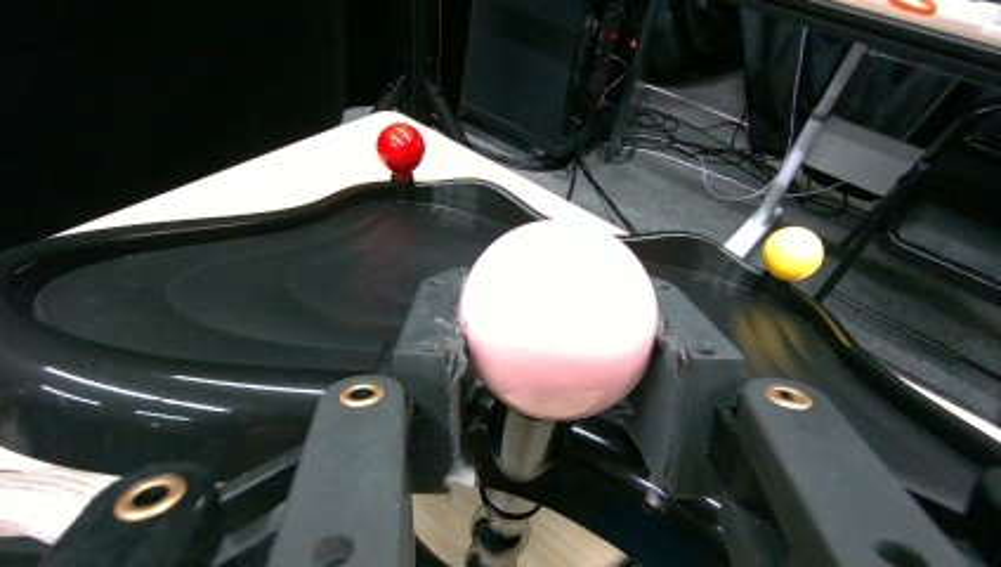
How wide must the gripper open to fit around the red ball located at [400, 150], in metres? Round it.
I'd put it at 0.03 metres.
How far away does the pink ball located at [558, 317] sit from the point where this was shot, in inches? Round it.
Maybe 3 inches.
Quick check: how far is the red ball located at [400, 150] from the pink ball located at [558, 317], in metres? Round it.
About 0.26 metres, straight-line.
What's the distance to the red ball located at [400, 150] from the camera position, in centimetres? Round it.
Approximately 32 centimetres.
